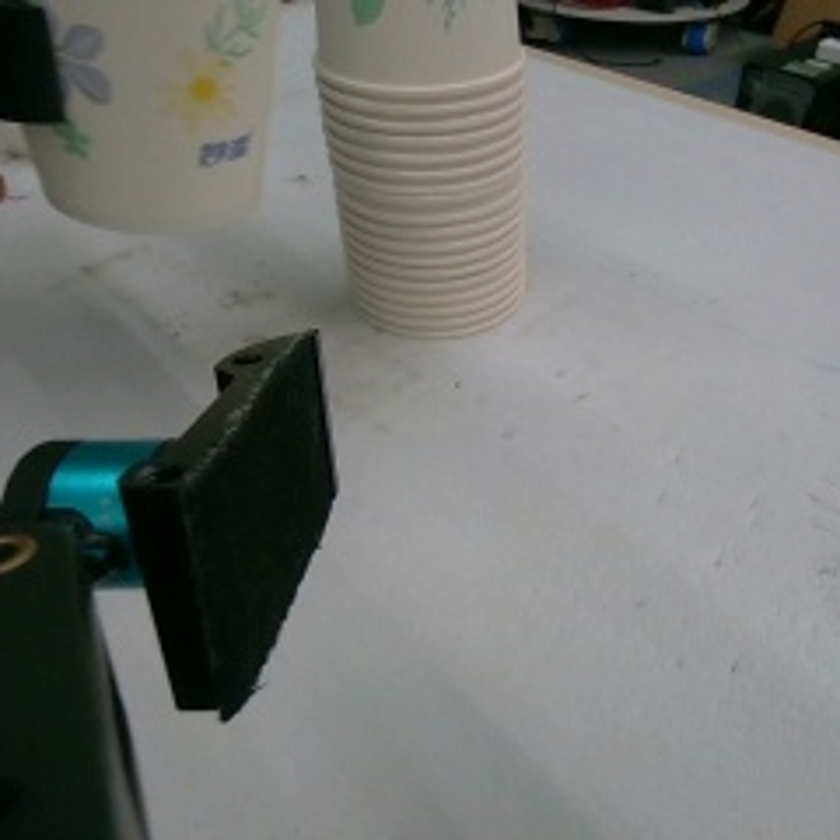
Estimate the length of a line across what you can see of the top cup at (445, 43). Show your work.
Real span ≈ 6.4 cm
Edges: (320, 43), (519, 43)
Span in pixels = 519 - 320 = 199 px
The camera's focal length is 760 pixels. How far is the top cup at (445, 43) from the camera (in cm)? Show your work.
Distance from the camera = focal length * real span / span in pixels = 760 * 6.4 / 199 = 24.4 cm
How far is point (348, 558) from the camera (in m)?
0.215
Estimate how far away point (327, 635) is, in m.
0.196
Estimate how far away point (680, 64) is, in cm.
263.6
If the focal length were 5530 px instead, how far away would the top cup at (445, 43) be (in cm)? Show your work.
Distance from the camera = focal length * real span / span in pixels = 5530 * 6.4 / 199 = 177.8 cm
